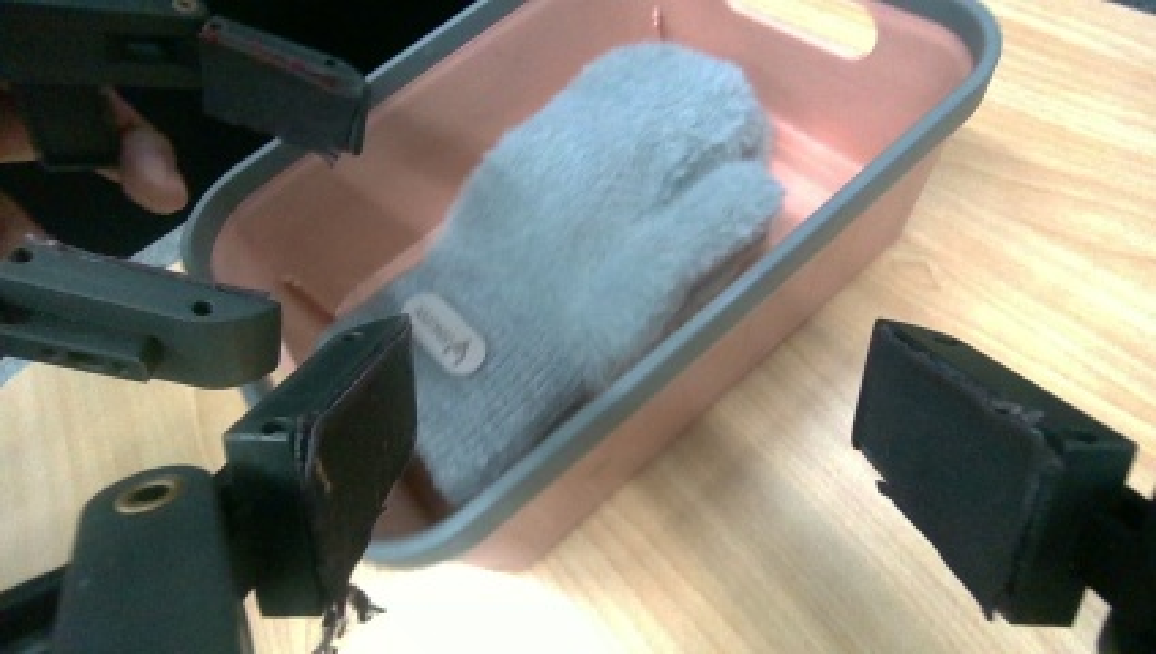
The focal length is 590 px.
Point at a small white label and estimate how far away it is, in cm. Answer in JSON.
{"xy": [448, 336], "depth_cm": 20.0}
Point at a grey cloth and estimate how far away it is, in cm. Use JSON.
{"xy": [620, 197], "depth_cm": 22.0}
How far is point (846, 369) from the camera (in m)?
0.235
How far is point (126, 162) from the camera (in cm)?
15.2
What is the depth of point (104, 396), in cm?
32.1
